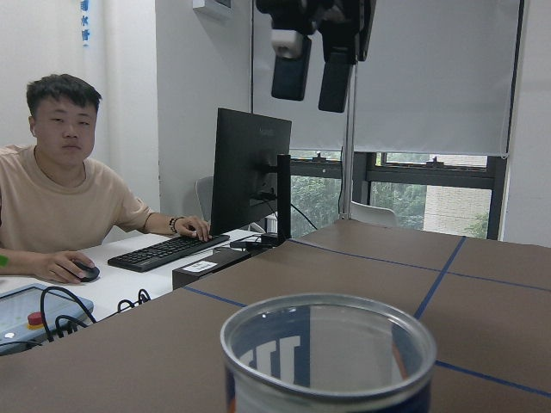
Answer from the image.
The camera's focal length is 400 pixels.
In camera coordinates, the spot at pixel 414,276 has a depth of 84 cm.
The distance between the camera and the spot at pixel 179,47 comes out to 233 cm.
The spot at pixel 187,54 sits 238 cm from the camera.
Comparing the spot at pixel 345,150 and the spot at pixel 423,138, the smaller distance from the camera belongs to the spot at pixel 345,150.
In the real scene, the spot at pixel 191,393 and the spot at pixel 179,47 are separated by 225 cm, point to point.
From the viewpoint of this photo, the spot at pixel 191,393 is 44 cm away.
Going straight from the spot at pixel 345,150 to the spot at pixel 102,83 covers 166 cm.
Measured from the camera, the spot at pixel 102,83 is 232 cm away.
